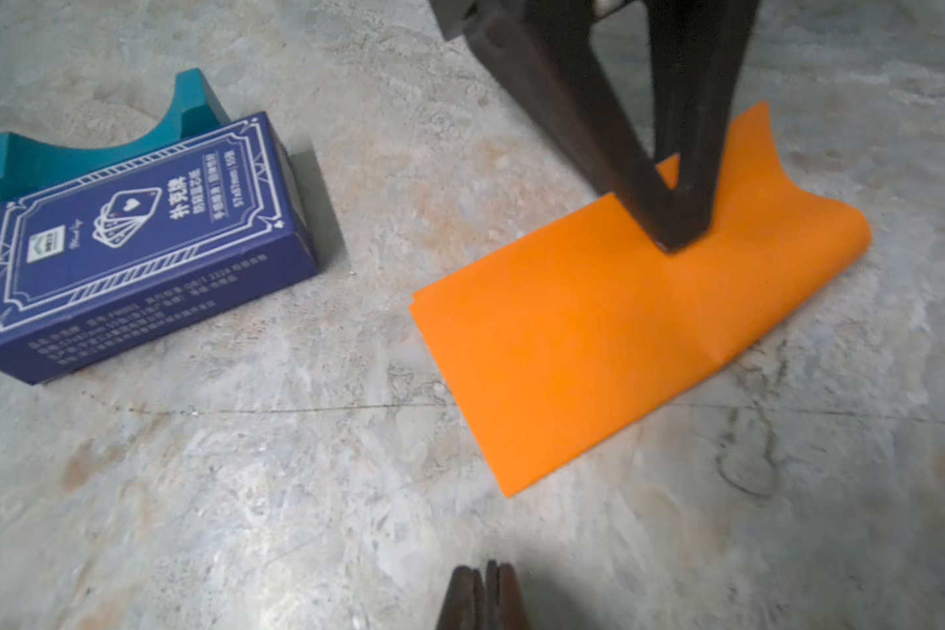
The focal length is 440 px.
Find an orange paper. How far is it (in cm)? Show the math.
Pixel: (581, 324)
Edges: (456, 398), (821, 197)
Apparent size = sqrt((821 - 456)^2 + (398 - 197)^2) = 417 px
True size: about 12.2 cm
Distance = focal length * true size / apparent size = 440 * 12.2 / 417 = 12.9 cm
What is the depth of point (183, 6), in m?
0.24
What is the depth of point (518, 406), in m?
0.12
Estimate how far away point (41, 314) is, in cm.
12.3
